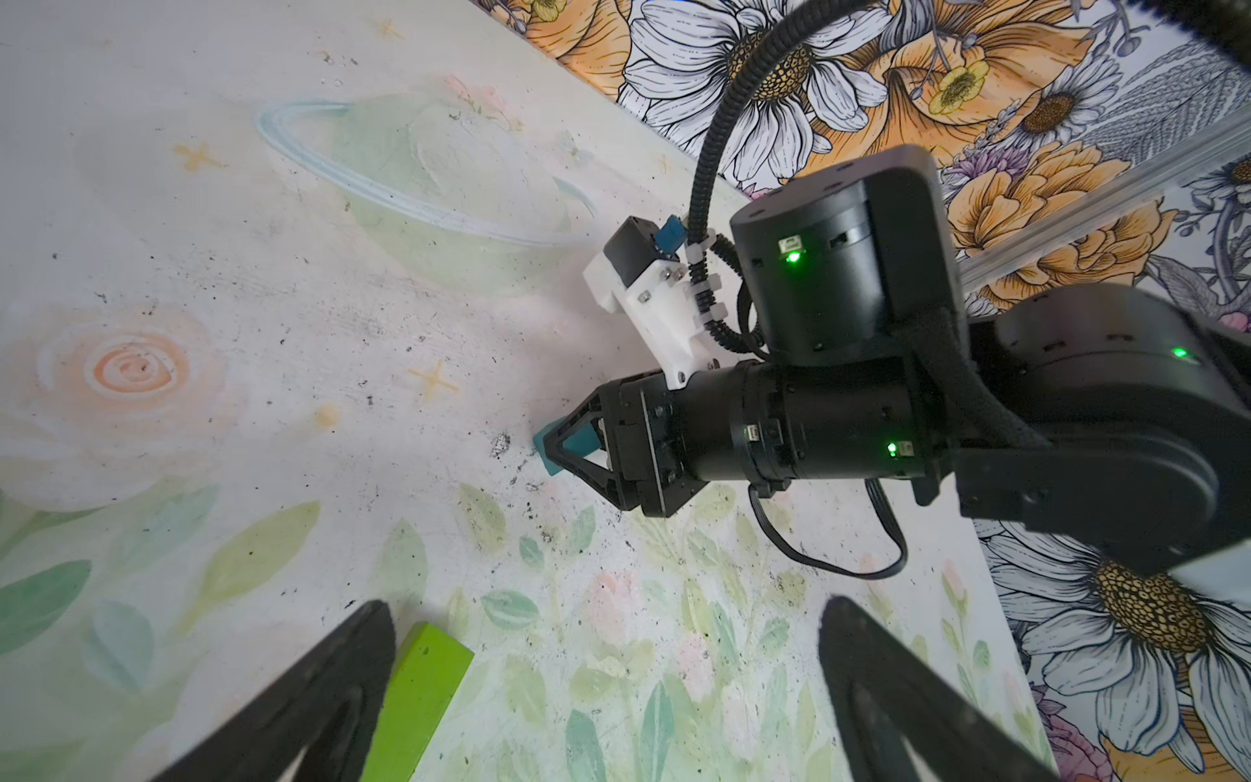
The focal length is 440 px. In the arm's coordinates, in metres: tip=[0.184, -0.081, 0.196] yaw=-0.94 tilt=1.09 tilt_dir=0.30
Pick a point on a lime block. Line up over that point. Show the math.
Lime block: at (419, 691)
Going straight down, the gripper lands at: (427, 643)
Gap right in the image ≈ 0.001 m
Gap up in the image ≈ -0.018 m
Image right, in the arm's axes = (cos(yaw), sin(yaw)) = (cos(-0.94), sin(-0.94)) = (0.590, -0.808)
Image up, in the arm's axes = (-sin(yaw), cos(yaw)) = (0.808, 0.590)
Move = gap right * image right + gap up * image up = 0.001 * (0.590, -0.808) + (-0.018) * (0.808, 0.590) = (-0.014, -0.011) m
Target = tip + move = (0.184, -0.081) + (-0.014, -0.011) = (0.170, -0.092) m
Length of the move = sqrt((-0.014)^2 + (-0.011)^2) = 0.018 m
Lined up before moving (within 0.02 m)? 0.018 < 0.02, so yes
